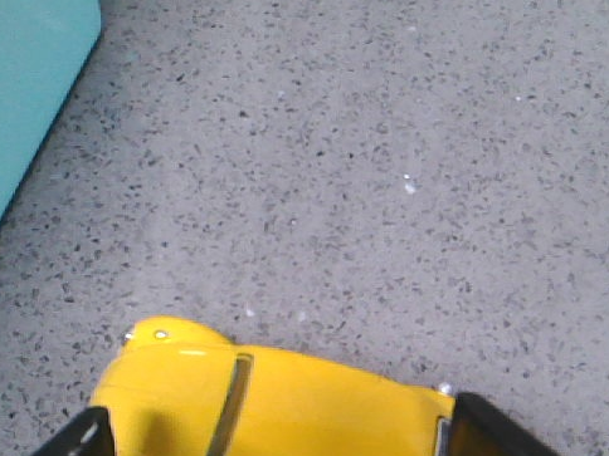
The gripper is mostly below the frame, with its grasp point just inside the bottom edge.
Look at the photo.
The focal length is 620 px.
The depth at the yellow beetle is 5 in.
